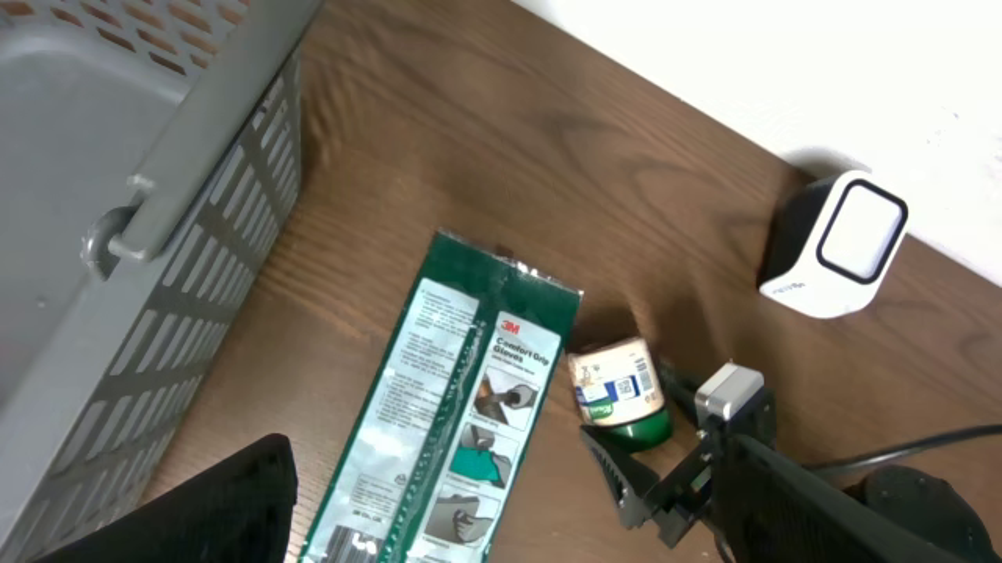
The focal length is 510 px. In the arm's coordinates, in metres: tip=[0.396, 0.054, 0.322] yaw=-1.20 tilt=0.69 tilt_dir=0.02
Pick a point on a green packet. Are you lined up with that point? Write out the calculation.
Green packet: at (432, 455)
Where the gripper would land, going straight down: (391, 398)
Gap right in the image ≈ 0.034 m
Gap up in the image ≈ -0.043 m
Image right, in the arm's axes = (cos(yaw), sin(yaw)) = (cos(-1.20), sin(-1.20)) = (0.362, -0.932)
Image up, in the arm's axes = (-sin(yaw), cos(yaw)) = (0.932, 0.362)
Move = gap right · image right + gap up · image up = 0.034 · (0.362, -0.932) + (-0.043) · (0.932, 0.362) = (-0.028, -0.047) m
New position = tip + move = (0.396, 0.054) + (-0.028, -0.047) = (0.368, 0.007) m
Distance to move = √((-0.028)² + (-0.047)²) = 0.055 m
Lined up (within 0.02 m)? 0.055 ≥ 0.02, so no
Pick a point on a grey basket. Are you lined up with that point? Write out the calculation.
Grey basket: at (151, 83)
Where the gripper would land, going straight down: (391, 398)
Gap right in the image ≈ -0.187 m
Gap up in the image ≈ 0.229 m
Image right, in the arm's axes = (cos(yaw), sin(yaw)) = (cos(-1.20), sin(-1.20)) = (0.362, -0.932)
Image up, in the arm's axes = (-sin(yaw), cos(yaw)) = (0.932, 0.362)
Move = gap right · image right + gap up · image up = -0.187 · (0.362, -0.932) + 0.229 · (0.932, 0.362) = (0.146, 0.257) m
New position = tip + move = (0.396, 0.054) + (0.146, 0.257) = (0.542, 0.311) m
Distance to move = √(0.146² + 0.257²) = 0.296 m
Lined up (within 0.02 m)? 0.296 ≥ 0.02, so no
